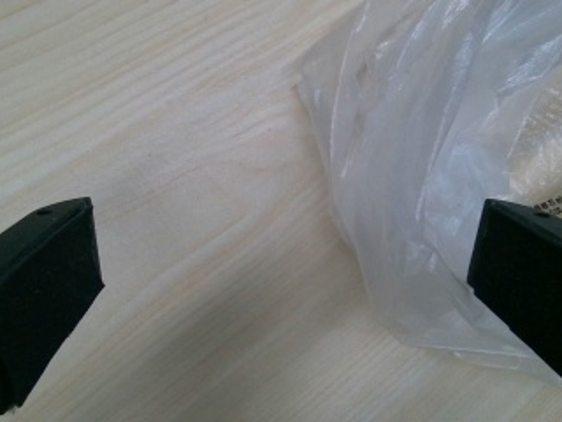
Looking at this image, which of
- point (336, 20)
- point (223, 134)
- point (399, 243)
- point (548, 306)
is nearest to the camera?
point (548, 306)

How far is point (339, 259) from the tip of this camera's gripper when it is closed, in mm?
54

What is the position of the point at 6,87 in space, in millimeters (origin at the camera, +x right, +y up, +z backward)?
(-118, 53, -155)

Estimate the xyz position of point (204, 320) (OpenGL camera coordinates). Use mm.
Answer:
(-30, -42, -145)

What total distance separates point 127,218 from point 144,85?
0.060 m

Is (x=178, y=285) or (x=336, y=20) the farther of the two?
(x=336, y=20)

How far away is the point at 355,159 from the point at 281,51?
0.062 meters

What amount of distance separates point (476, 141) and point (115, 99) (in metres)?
0.151

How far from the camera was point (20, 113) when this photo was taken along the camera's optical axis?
0.153 meters

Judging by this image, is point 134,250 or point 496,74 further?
point 496,74

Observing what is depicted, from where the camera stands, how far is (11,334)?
5.9 cm

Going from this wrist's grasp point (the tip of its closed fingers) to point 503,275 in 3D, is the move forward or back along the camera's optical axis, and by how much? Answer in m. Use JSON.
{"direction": "back", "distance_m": 0.025}

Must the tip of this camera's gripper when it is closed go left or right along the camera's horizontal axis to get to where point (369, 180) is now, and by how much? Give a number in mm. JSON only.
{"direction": "right", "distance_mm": 32}

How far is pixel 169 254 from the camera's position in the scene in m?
0.149

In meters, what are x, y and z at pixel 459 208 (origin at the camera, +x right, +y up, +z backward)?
(0.065, 0.001, -0.145)

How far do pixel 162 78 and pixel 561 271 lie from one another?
0.156 meters

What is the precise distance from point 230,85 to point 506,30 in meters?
0.125

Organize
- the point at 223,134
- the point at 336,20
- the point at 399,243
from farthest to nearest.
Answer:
1. the point at 336,20
2. the point at 223,134
3. the point at 399,243

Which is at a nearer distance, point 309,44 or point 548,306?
point 548,306

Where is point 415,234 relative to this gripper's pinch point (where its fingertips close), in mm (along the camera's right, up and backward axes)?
(45, -6, -27)

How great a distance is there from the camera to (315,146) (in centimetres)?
16.8

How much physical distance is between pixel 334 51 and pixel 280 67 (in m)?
0.025

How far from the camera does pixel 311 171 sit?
165 millimetres

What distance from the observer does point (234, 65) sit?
171 millimetres

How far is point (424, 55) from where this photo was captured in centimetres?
16.7

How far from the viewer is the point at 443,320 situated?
14.9cm

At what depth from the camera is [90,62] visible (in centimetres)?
16.3
